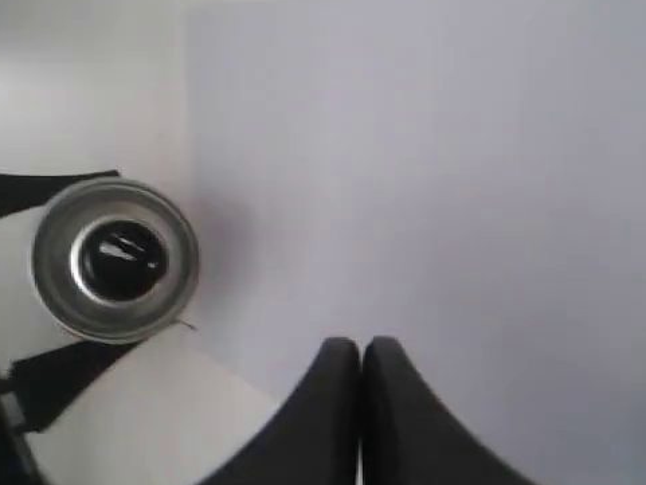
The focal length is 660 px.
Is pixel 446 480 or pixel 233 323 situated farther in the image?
pixel 233 323

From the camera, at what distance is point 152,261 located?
11.76 inches

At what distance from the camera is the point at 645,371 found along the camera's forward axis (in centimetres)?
19.3

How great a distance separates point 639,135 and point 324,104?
0.462 ft

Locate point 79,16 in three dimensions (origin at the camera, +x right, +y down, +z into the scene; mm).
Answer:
(-172, -160, 478)

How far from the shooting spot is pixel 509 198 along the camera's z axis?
22.2 cm

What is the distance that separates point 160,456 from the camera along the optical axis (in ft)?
1.561

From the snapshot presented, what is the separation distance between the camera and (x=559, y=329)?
0.214m

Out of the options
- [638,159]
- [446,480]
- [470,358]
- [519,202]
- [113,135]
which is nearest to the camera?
[446,480]

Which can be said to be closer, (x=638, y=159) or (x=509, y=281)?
(x=638, y=159)

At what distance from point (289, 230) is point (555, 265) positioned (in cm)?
14.5

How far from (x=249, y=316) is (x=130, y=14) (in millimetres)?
206

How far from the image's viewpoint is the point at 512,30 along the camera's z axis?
0.214m

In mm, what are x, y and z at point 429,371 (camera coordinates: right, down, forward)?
(42, 51, 263)

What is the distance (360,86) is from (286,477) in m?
0.220

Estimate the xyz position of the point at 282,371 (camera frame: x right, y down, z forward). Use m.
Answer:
(-0.021, 0.066, 0.343)

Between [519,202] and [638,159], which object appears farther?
[519,202]

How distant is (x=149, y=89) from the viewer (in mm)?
414

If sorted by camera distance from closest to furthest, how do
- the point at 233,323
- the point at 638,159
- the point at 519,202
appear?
the point at 638,159 → the point at 519,202 → the point at 233,323

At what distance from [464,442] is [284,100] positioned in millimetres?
251

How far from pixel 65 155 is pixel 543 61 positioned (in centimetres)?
43.3

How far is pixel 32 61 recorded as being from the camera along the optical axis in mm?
569

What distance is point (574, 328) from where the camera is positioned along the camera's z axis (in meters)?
0.210
